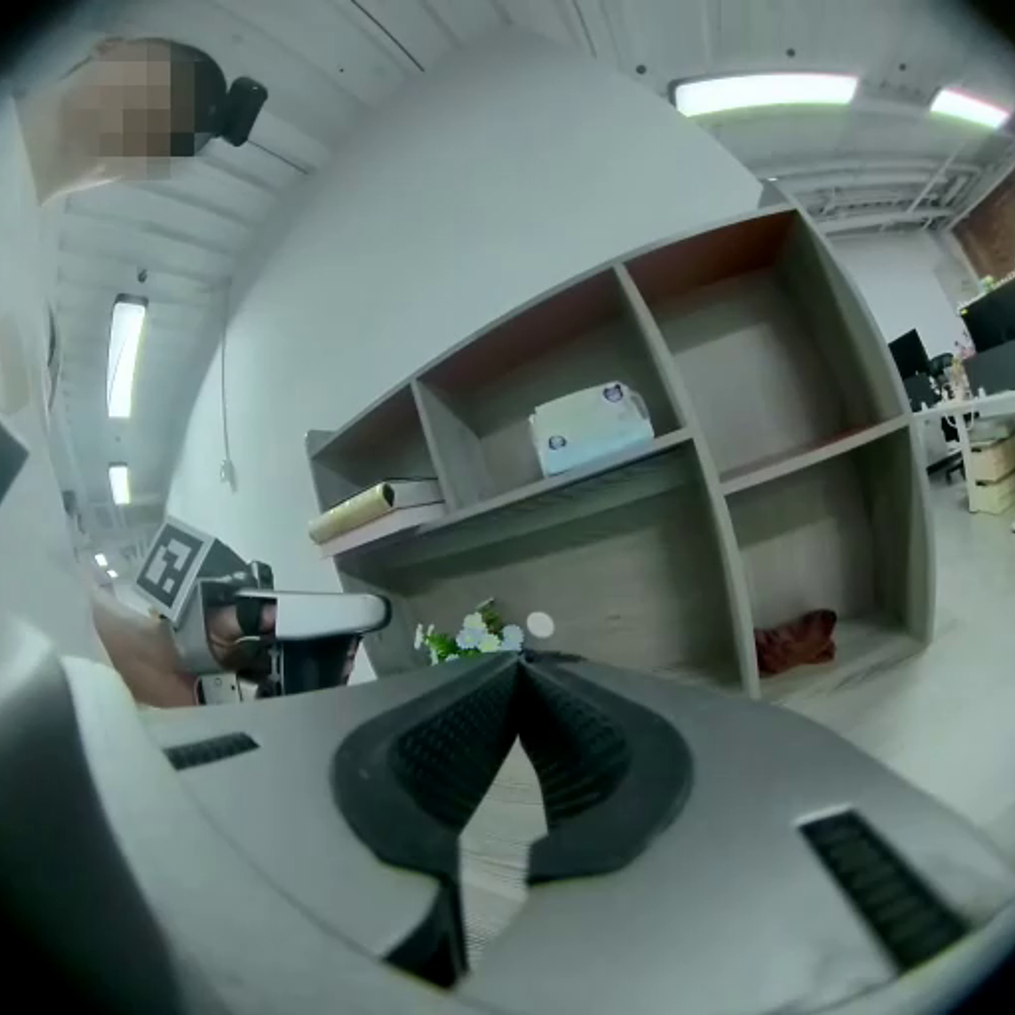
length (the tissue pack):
5.5 in
